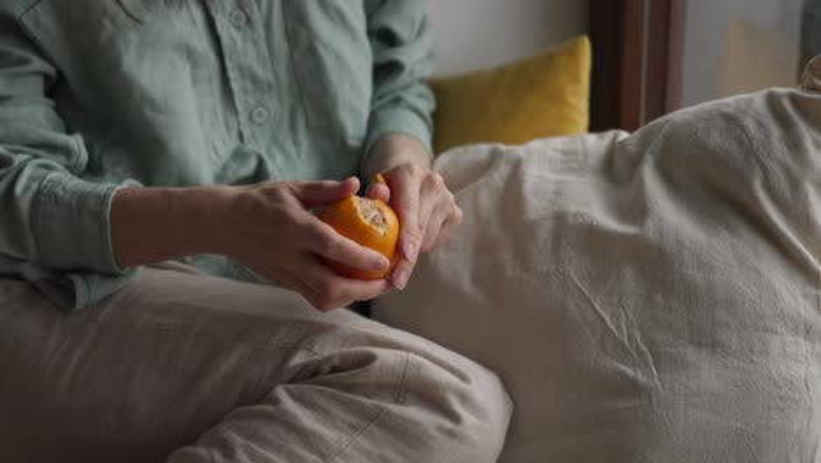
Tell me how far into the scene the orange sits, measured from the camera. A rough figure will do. Around 1.2 m.
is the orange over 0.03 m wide Yes.
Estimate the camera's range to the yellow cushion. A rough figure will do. The depth is 1.6 m.
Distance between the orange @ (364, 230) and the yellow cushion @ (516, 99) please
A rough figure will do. Somewhere around 0.5 m.
